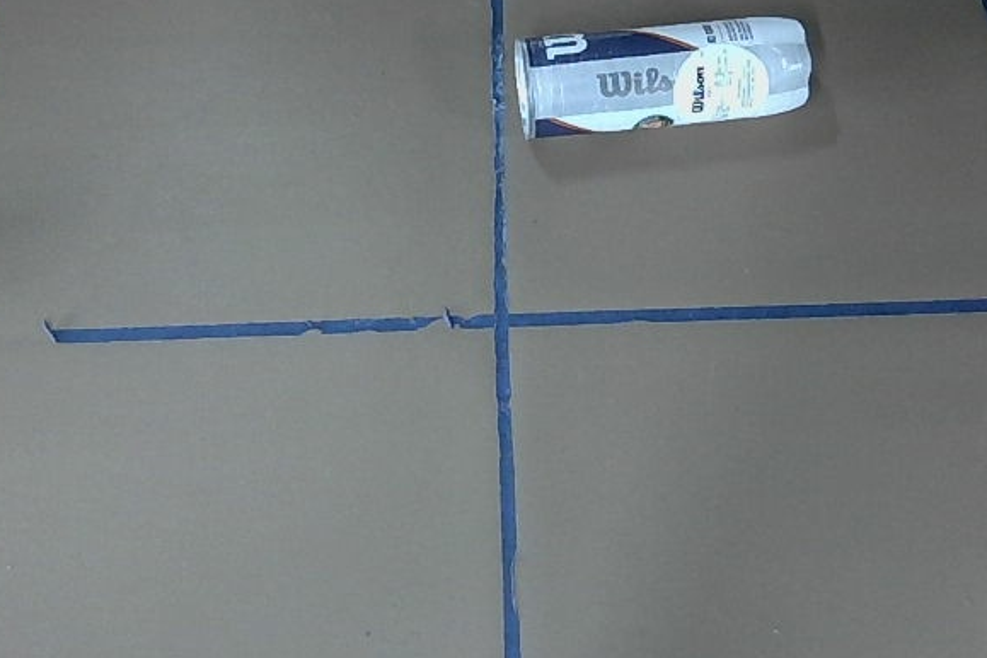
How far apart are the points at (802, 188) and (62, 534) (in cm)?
56.2
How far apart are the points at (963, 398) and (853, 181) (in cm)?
17.6
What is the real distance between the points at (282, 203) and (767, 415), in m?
0.38
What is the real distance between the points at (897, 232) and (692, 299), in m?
0.17
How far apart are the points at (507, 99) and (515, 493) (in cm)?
29.6
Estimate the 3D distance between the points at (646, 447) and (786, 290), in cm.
15.4
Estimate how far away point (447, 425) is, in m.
0.80
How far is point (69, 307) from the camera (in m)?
0.82
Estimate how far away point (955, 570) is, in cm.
77.7
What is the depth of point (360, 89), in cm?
90.2
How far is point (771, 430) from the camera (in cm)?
81.0
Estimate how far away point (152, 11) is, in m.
0.92
